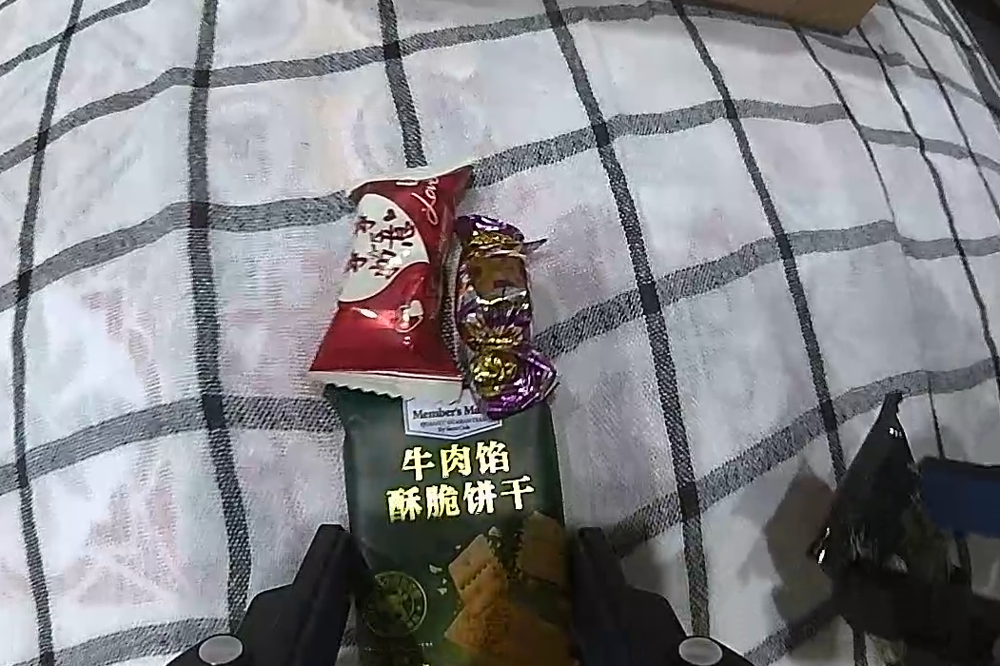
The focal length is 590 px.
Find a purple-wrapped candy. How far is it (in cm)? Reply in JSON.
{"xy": [511, 376], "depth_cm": 12.5}
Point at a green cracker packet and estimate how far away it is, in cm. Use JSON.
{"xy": [463, 612], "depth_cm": 11.2}
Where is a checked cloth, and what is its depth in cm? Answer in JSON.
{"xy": [40, 427], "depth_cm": 12.6}
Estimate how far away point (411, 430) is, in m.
0.122
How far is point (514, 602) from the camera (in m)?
0.113
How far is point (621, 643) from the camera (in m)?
0.082
